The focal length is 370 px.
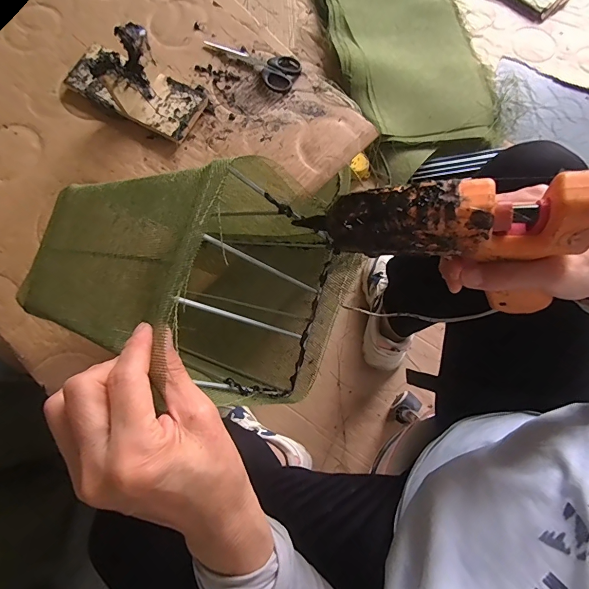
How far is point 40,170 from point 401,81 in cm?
80.3

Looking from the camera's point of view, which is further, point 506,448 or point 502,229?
point 506,448

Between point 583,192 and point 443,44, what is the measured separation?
3.252 feet

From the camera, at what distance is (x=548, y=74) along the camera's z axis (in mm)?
979

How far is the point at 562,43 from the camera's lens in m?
1.01

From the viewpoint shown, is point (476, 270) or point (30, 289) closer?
point (476, 270)

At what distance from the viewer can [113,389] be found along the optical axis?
0.595 ft

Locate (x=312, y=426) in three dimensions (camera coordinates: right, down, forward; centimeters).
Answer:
(3.7, 26.7, 75.4)

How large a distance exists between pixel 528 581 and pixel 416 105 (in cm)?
93.9

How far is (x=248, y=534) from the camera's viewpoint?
0.22 metres

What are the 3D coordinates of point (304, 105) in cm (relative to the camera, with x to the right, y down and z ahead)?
(1.5, -27.7, 54.8)

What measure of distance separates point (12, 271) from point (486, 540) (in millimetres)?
587

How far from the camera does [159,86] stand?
54.0 cm

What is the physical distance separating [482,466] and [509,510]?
45 mm

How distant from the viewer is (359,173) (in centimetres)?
88.2

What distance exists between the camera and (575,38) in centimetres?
101.3

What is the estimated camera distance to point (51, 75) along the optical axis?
557 millimetres

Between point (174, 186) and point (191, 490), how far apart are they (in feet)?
0.61

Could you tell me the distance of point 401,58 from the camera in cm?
93.2

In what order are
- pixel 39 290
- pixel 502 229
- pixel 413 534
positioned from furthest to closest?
1. pixel 39 290
2. pixel 413 534
3. pixel 502 229

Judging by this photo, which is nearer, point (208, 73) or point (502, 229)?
point (502, 229)

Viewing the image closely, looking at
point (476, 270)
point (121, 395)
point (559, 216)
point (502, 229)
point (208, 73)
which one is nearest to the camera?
point (121, 395)

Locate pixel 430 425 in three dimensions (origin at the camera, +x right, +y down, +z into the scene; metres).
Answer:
(0.201, 0.194, 0.550)
